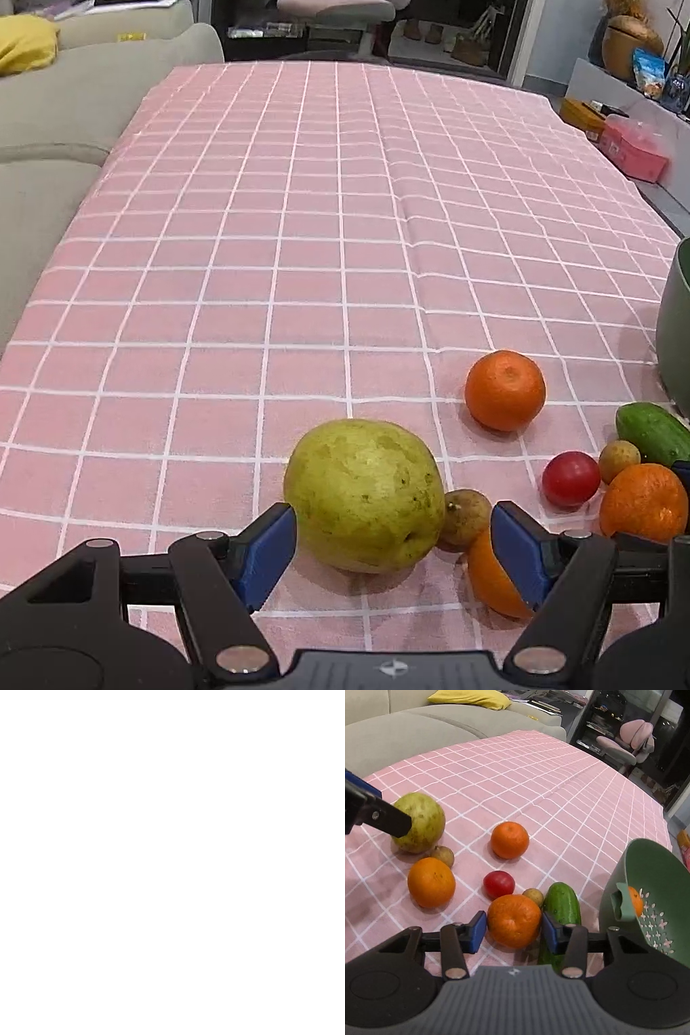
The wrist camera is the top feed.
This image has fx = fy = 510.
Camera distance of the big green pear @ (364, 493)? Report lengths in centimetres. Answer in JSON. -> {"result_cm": 17}
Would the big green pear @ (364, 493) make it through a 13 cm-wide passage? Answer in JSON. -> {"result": true}
